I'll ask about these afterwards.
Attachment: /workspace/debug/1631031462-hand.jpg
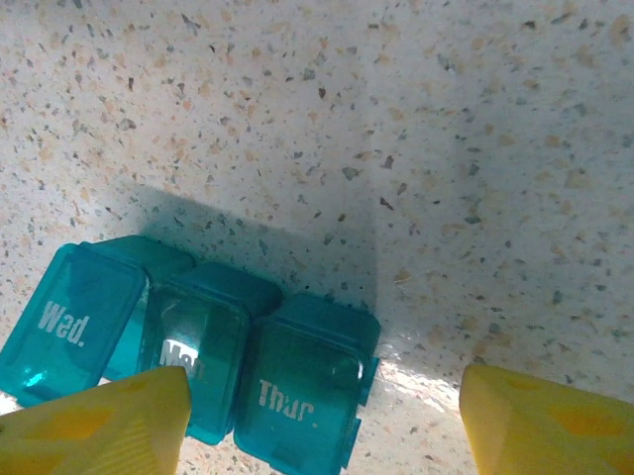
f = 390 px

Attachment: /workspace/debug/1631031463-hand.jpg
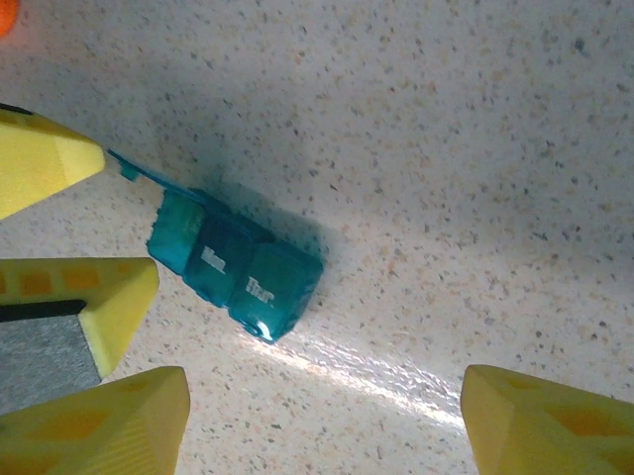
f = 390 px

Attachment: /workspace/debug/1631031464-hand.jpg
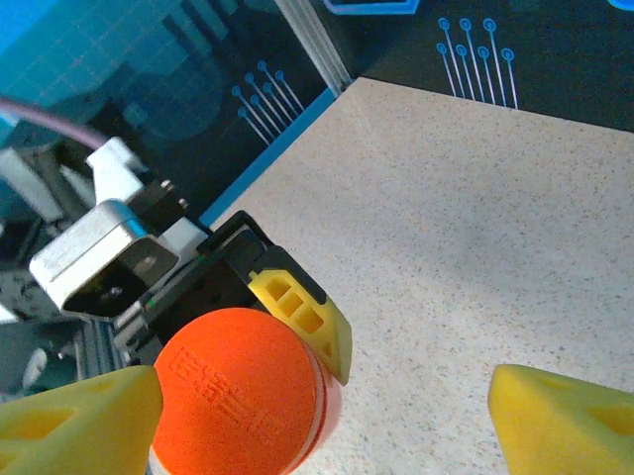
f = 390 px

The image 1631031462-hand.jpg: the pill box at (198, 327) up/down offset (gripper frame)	0.012 metres up.
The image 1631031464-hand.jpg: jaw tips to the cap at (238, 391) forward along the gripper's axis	0.008 metres.
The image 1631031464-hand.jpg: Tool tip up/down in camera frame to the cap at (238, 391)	Down.
